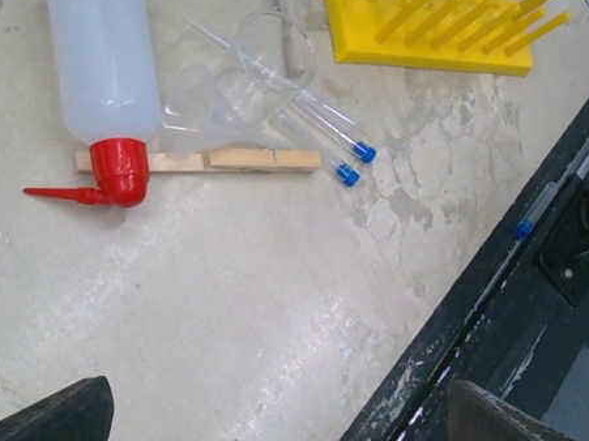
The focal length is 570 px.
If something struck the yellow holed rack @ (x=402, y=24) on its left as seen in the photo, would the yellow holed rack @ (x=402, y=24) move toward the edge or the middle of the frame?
The edge.
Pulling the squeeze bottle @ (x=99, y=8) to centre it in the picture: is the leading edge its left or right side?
Right.
